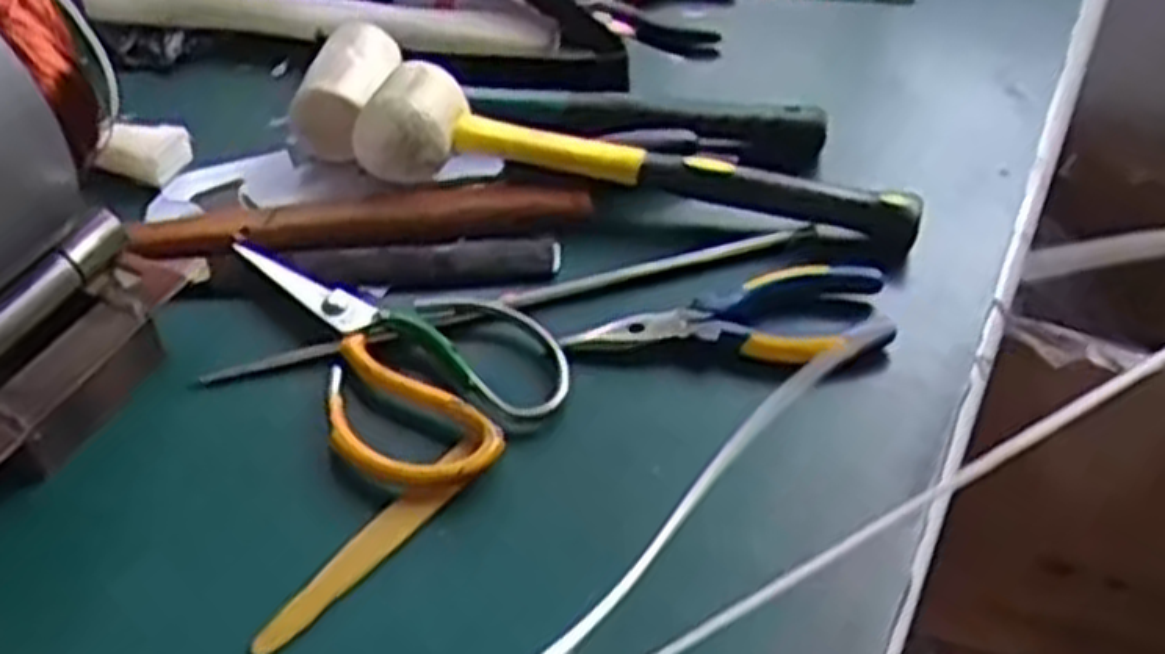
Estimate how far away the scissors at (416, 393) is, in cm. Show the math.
Opposite edges: (238, 256), (549, 332)
Actual size across the view ≈ 14.5 cm
Apparent size = √((549 − 238)² + (332 − 256)²) = 320 px
Focal length ≈ 1190 px
Distance from the camera = focal length × actual size / apparent size = 1190 × 14.5 / 320 = 53.9 cm
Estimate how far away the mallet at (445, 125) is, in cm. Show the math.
Opposite edges: (362, 111), (919, 221)
Actual size across the view ≈ 28.5 cm
Apparent size = √((919 − 362)² + (221 − 111)²) = 568 px
Distance from the camera = focal length × actual size / apparent size = 1190 × 28.5 / 568 = 59.7 cm
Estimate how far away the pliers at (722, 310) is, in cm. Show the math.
Opposite edges: (591, 351), (866, 268)
Actual size across the view ≈ 13.2 cm
Apparent size = √((866 − 591)² + (351 − 268)²) = 287 px
Distance from the camera = focal length × actual size / apparent size = 1190 × 13.2 / 287 = 54.7 cm
